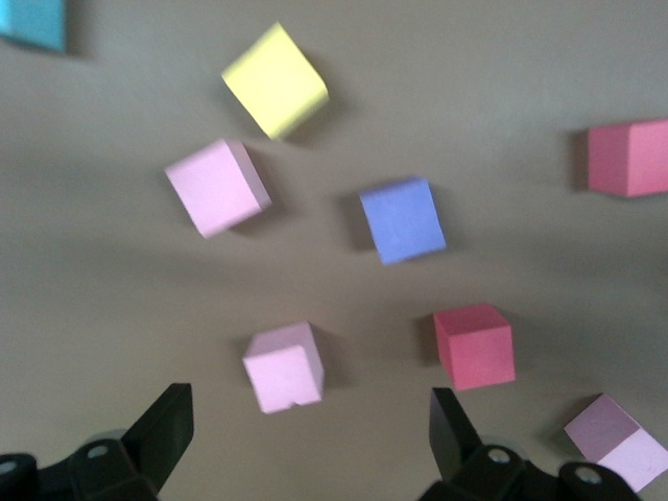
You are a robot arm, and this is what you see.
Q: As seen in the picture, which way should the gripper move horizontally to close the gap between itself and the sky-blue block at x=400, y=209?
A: right
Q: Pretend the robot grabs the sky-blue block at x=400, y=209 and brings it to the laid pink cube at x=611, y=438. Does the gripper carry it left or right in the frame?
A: right
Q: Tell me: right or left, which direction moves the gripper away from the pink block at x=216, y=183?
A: right
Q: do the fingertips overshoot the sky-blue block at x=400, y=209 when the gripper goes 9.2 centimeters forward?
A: no
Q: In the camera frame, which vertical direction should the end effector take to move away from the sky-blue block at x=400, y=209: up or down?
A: down
